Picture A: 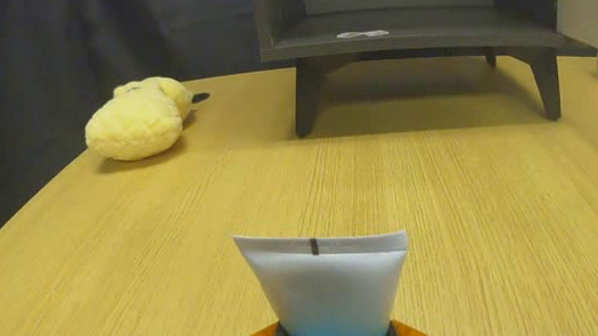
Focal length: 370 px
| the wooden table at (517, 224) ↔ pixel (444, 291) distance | 9.5 centimetres |
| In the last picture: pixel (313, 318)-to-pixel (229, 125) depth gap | 39.9 centimetres |
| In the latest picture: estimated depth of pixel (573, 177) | 27.9 centimetres |
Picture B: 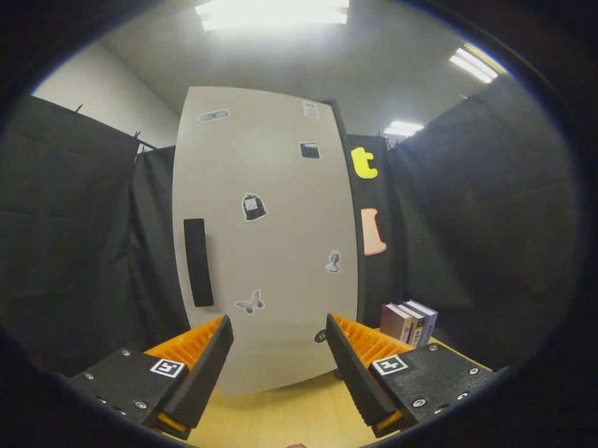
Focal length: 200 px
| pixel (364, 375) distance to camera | 6.0 centimetres |
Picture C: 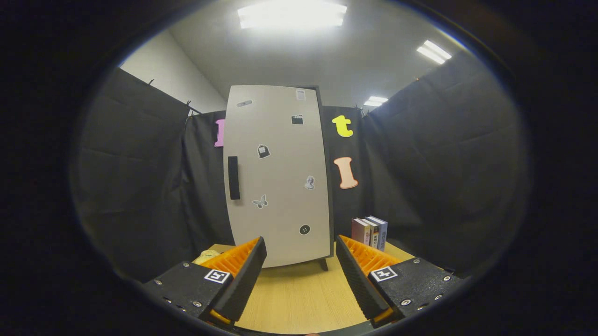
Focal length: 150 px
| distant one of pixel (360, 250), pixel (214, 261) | pixel (360, 250) |
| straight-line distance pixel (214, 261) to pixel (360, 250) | 11.0 centimetres |
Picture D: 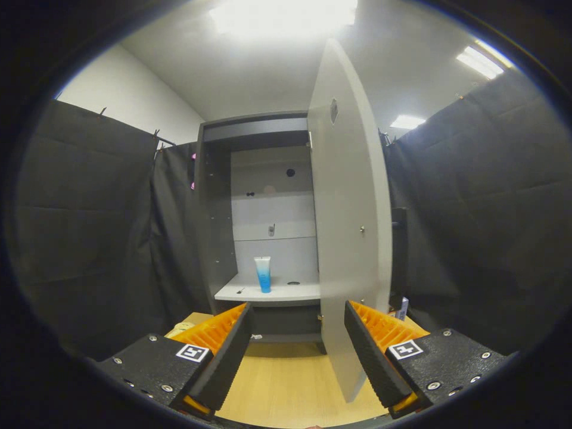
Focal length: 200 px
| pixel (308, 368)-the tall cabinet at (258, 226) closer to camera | pixel (308, 368) |
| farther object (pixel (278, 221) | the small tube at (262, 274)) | pixel (278, 221) |
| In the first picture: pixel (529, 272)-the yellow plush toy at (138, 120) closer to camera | pixel (529, 272) |
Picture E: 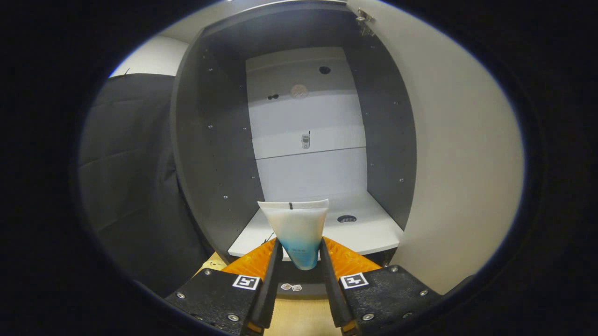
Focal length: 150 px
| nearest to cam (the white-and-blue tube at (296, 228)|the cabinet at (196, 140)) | the white-and-blue tube |
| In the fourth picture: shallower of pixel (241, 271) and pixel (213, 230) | pixel (213, 230) |
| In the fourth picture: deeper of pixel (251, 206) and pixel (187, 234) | pixel (187, 234) |
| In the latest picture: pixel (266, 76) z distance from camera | 39.6 centimetres |
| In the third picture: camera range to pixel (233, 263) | 8.4 centimetres |
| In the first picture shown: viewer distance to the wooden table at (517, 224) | 24.7 centimetres |
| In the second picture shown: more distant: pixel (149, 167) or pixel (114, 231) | pixel (149, 167) |
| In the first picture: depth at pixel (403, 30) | 35.8 centimetres |
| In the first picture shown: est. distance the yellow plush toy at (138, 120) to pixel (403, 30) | 33.3 centimetres |
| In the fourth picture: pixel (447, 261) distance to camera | 70.9 centimetres |
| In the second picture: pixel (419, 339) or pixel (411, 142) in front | pixel (419, 339) |
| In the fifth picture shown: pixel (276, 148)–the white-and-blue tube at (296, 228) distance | 37.8 centimetres |
